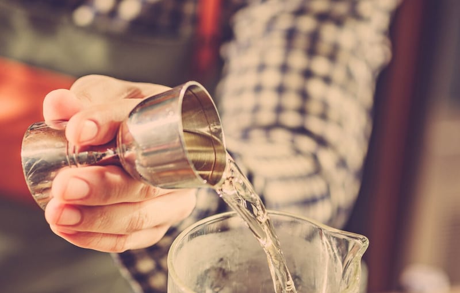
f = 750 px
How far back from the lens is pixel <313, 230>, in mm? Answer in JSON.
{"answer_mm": 342}
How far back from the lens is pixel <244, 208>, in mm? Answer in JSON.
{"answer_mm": 325}
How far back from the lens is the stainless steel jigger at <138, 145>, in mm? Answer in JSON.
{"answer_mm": 295}
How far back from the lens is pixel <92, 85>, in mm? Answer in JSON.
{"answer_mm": 345}
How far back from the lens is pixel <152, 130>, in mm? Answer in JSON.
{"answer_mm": 292}
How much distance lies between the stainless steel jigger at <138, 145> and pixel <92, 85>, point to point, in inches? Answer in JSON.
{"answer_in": 2.5}
